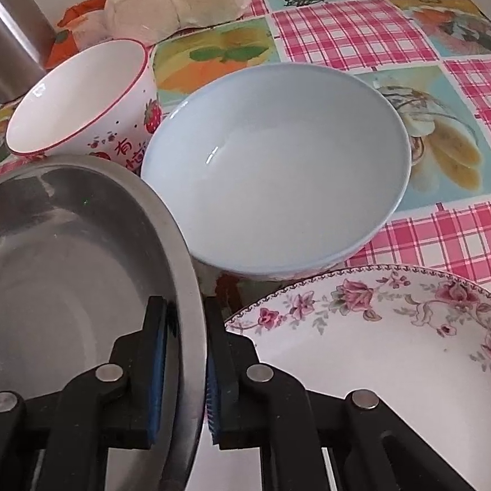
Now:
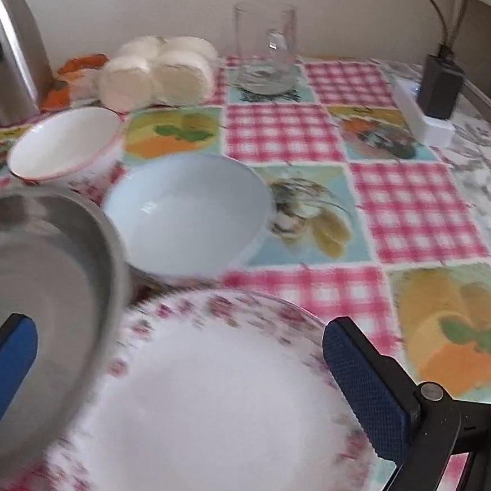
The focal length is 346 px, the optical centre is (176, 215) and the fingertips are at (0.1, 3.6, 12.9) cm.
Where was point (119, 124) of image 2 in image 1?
[144, 56]
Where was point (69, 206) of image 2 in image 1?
[85, 177]
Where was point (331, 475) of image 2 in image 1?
out of view
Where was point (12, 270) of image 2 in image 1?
[30, 279]
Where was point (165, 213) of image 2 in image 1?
[237, 159]
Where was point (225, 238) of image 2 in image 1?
[346, 183]
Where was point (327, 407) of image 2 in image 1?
out of view
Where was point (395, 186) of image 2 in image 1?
out of view
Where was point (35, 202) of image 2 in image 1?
[39, 181]
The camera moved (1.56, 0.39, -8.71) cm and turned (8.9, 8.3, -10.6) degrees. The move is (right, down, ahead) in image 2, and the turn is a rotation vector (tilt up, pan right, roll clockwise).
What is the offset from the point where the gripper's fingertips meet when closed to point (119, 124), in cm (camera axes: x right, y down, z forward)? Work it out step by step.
Same point in image 1: (144, 56)
Lens distortion: too large to triangulate
Estimated depth ≈ 30.1 cm
Right of the camera ≈ -5.2 cm
Down from the camera ≈ -8.3 cm
Offset = (right, down, depth) - fingertips = (-5.2, -8.3, 30.1) - (0.1, 3.6, 12.9) = (-5.3, -11.9, 17.2) cm
Is that point where the fingertips would close? no
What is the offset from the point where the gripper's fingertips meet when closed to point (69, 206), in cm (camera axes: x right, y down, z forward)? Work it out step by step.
Same point in image 1: (85, 177)
Lens distortion: too large to triangulate
Estimated depth ≈ 24.0 cm
Right of the camera ≈ -7.7 cm
Down from the camera ≈ -0.7 cm
Offset = (right, down, depth) - fingertips = (-7.7, -0.7, 24.0) - (0.1, 3.6, 12.9) = (-7.8, -4.3, 11.1) cm
Is that point where the fingertips would close? no
